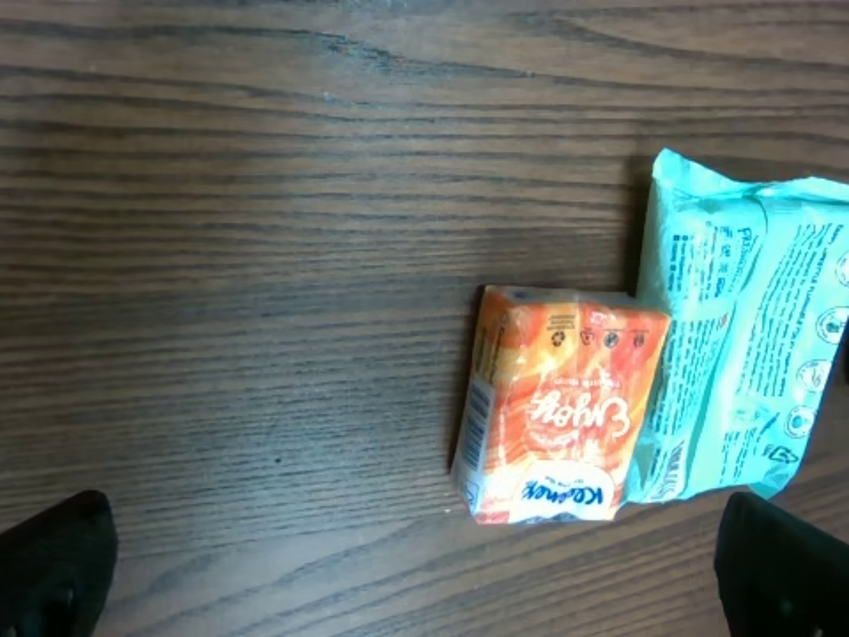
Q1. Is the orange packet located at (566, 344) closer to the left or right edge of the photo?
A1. right

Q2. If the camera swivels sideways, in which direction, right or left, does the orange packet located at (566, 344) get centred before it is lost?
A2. right

